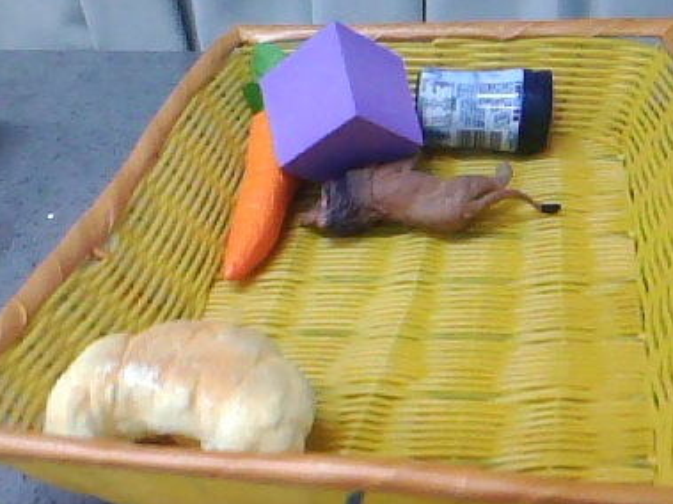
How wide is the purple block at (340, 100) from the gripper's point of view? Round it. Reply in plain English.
The width across the purple block at (340, 100) works out to 8 cm.
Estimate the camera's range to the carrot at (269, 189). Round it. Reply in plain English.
The depth of the carrot at (269, 189) is 47 cm.
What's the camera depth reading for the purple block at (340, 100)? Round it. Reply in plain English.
The purple block at (340, 100) appears at a camera distance of 45 cm.
